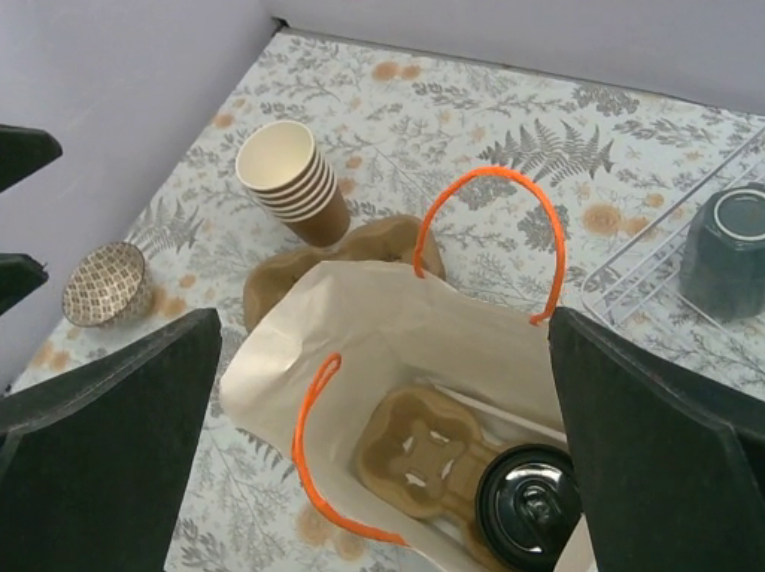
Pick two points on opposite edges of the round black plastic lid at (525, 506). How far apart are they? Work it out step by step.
True span: about 8.4 cm
Opposite edges: (500, 558), (554, 449)
Span in pixels = sqrt((554 - 500)^2 + (558 - 449)^2) = 122 px
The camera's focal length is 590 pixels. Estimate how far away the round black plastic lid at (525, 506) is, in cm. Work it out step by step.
Distance from the camera = focal length * true span / span in pixels = 590 * 8.4 / 122 = 40.6 cm
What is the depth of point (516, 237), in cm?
64.9
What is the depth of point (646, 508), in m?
0.09
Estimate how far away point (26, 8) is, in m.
0.68
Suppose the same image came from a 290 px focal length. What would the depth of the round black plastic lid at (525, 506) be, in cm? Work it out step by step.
Distance from the camera = focal length * true span / span in pixels = 290 * 8.4 / 122 = 20.0 cm
